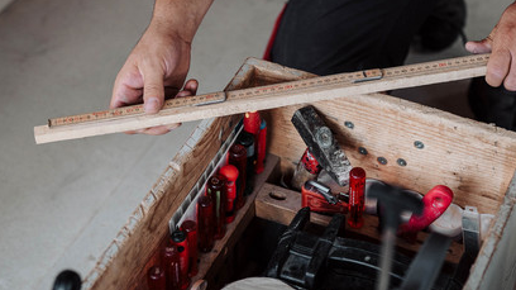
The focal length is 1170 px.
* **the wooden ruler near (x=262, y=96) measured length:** 0.54 m.
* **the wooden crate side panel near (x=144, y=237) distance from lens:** 1.31 m.
